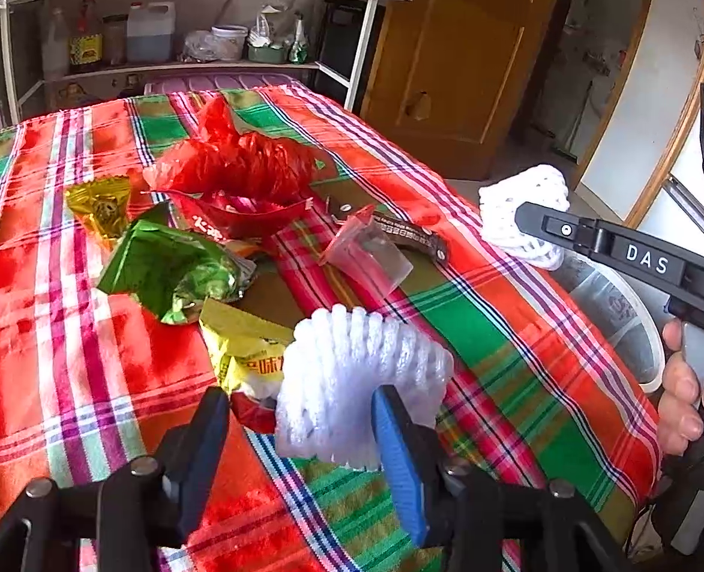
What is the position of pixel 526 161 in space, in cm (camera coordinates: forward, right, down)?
(226.6, 123.0, -85.4)

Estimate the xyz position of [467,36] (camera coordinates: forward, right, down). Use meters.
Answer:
(1.105, 0.468, -0.925)

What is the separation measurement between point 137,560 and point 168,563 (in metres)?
0.071

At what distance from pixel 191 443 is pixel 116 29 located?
1.283 metres

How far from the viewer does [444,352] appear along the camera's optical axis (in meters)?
0.136

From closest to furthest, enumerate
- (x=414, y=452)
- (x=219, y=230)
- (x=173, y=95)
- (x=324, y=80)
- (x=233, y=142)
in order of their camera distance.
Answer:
(x=414, y=452) → (x=219, y=230) → (x=233, y=142) → (x=173, y=95) → (x=324, y=80)

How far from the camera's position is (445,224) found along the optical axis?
0.288 meters

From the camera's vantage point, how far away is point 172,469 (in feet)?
0.220

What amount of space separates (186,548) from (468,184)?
1.749m

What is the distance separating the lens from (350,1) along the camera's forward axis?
109.6 centimetres

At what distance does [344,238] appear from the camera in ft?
0.612

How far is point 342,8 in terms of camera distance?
111.1 centimetres

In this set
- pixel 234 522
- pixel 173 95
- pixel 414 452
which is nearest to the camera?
pixel 414 452

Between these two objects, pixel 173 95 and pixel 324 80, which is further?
pixel 324 80

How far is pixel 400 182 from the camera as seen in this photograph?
318mm

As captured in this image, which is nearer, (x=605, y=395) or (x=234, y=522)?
(x=234, y=522)

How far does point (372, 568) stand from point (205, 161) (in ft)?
0.704

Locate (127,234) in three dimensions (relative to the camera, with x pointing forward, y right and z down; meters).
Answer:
(0.134, -0.094, -0.023)

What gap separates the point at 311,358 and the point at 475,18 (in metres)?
1.466

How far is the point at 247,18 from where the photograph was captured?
1044 millimetres

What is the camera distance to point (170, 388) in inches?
5.41

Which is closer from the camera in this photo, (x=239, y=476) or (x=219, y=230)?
(x=239, y=476)

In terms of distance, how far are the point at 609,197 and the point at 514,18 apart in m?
1.539
